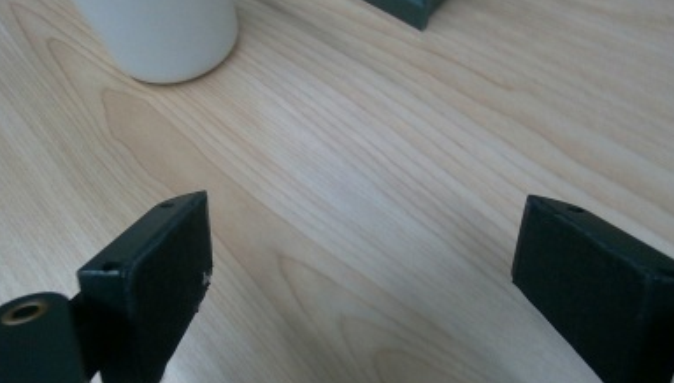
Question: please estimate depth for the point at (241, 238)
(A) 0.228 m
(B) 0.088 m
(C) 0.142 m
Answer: (C) 0.142 m

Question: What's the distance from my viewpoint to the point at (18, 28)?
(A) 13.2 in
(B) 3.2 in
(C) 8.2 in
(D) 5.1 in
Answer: (C) 8.2 in

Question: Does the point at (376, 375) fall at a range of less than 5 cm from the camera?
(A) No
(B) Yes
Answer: (A) No

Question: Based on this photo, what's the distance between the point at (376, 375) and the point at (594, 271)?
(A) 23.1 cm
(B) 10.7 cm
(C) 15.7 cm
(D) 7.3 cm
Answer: (D) 7.3 cm

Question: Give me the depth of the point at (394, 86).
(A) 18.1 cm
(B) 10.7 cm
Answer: (A) 18.1 cm

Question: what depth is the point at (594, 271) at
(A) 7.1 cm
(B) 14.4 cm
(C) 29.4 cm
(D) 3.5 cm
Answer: (A) 7.1 cm

